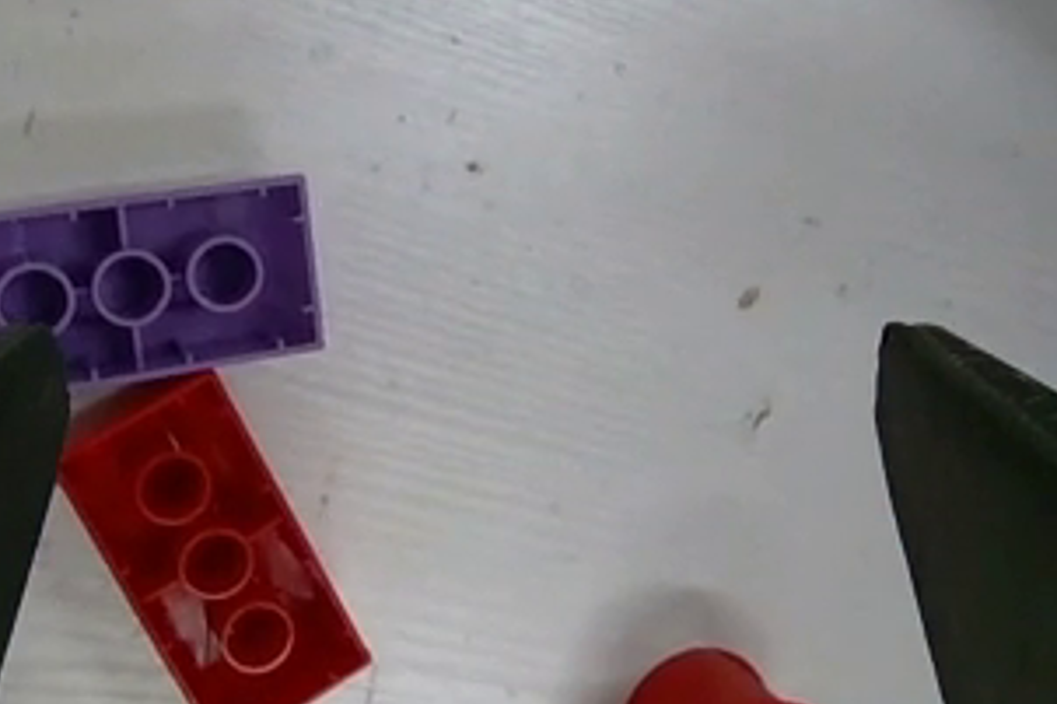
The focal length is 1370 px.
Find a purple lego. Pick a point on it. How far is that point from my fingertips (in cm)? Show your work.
Where the fingertips would meet: pixel (460, 354), depth ≈ 14.9 cm
Purple lego: pixel (166, 281), depth ≈ 23.4 cm
Ahead = object depth - fingertip depth = 23.4 - 14.9 = 8.5 cm
Right of the fingertips ≈ -5.4 cm
Down from the fingertips ≈ -0.3 cm
Straight-line distance = √(ahead² + right² + down²) = √(8.5² + (-5.4)² + (-0.3)²) = 10.1 cm
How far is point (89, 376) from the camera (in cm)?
23.0
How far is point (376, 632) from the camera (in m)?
0.28
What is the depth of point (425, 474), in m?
0.28
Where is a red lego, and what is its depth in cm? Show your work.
Location: (173, 492)
Edge pixels: (130, 597), (285, 508)
Size in the image = √((285 - 130)² + (597 - 508)²) = 179 px
Physical size ≈ 3.1 cm
Depth = focal length × physical size / size in the image = 1370 × 3.1 / 179 = 23.7 cm
